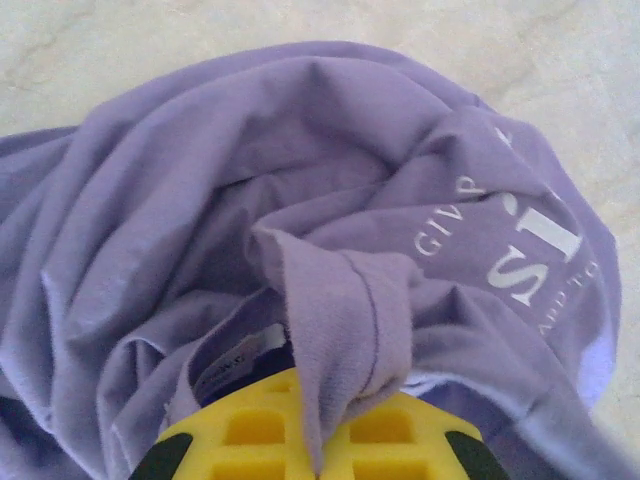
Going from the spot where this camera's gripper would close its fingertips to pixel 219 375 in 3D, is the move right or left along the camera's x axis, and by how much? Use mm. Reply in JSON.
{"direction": "left", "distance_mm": 33}

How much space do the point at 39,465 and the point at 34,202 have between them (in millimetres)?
106

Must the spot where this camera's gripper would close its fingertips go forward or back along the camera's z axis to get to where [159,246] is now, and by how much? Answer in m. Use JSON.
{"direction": "forward", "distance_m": 0.054}

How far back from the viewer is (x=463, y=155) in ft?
0.54

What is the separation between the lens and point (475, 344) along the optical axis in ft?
0.35

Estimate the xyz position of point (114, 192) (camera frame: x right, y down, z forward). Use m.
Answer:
(-0.075, -0.018, 0.146)

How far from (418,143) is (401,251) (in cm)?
5.3

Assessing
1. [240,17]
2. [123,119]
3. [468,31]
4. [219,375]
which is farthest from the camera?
[468,31]

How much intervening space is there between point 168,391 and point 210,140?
8.9 cm

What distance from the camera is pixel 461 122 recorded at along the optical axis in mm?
171

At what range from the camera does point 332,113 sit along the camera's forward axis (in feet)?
0.56

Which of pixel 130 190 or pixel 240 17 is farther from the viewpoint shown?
pixel 240 17

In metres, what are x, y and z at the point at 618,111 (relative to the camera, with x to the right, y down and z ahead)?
(0.248, -0.106, 0.317)

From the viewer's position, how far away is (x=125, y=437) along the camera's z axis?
123 millimetres

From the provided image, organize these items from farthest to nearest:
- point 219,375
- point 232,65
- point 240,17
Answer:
point 240,17, point 232,65, point 219,375

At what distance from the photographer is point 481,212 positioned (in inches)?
6.52

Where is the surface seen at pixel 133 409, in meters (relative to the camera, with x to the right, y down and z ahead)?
(-0.058, 0.054, 0.126)

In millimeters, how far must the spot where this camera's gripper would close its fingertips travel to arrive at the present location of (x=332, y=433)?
32

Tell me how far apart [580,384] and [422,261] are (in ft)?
0.49

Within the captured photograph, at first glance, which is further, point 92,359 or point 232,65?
point 232,65

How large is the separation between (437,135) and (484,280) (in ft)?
0.22

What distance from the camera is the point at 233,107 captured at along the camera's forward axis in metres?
0.15

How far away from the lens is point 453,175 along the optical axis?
167 mm

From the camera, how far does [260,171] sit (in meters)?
0.19

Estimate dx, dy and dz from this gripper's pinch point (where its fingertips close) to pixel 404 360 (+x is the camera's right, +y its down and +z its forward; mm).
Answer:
(14, -16, -29)

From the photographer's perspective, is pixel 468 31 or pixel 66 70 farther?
pixel 468 31
